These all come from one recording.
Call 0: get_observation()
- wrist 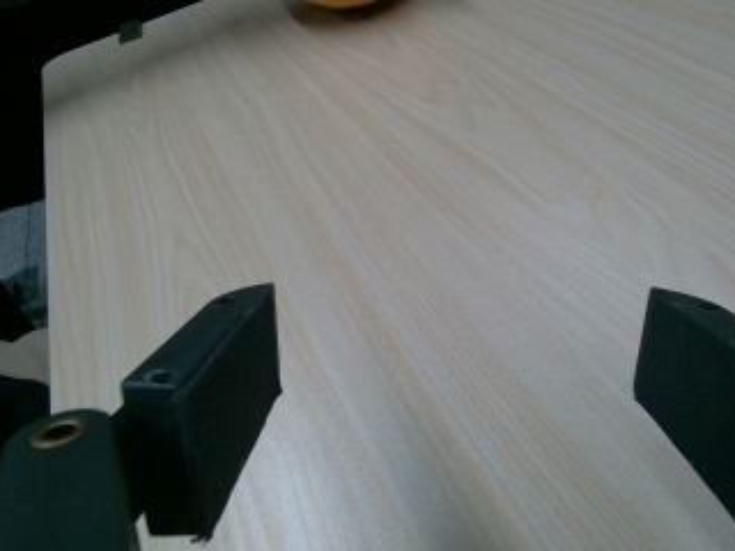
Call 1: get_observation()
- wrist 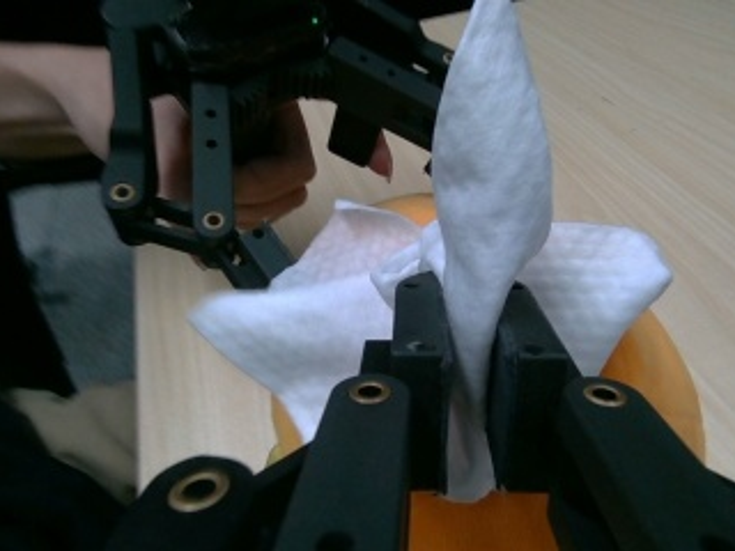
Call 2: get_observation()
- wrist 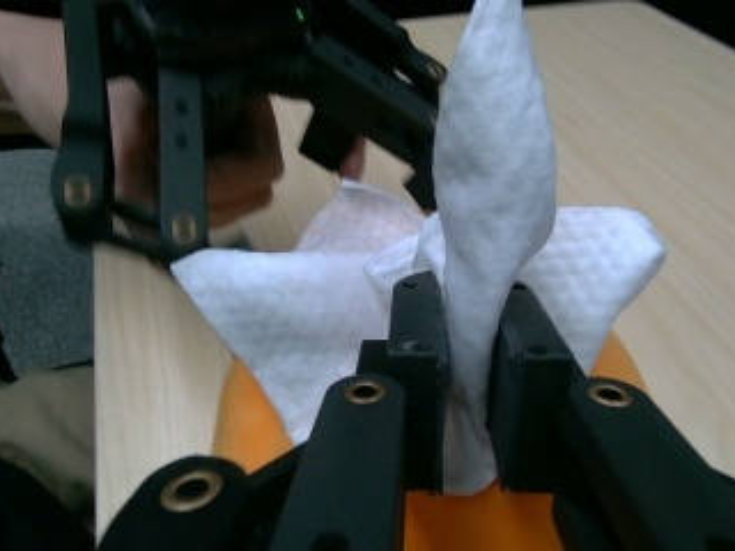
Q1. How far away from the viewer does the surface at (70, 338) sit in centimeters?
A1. 109 centimetres

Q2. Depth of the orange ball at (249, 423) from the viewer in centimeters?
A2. 10 centimetres

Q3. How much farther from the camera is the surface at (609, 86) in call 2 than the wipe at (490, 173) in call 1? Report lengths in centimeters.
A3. 35 centimetres

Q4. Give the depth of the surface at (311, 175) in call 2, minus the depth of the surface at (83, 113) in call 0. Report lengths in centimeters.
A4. -7 centimetres

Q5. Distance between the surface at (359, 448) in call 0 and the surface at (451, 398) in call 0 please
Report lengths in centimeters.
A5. 4 centimetres

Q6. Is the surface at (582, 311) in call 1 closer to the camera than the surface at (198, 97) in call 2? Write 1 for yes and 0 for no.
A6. 1

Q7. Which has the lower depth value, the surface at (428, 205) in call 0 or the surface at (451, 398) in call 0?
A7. the surface at (451, 398) in call 0

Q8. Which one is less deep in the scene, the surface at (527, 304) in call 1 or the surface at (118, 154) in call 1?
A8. the surface at (527, 304) in call 1

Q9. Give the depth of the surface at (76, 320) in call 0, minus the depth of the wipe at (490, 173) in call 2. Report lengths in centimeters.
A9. 18 centimetres

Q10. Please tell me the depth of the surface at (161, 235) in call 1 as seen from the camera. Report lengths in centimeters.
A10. 13 centimetres

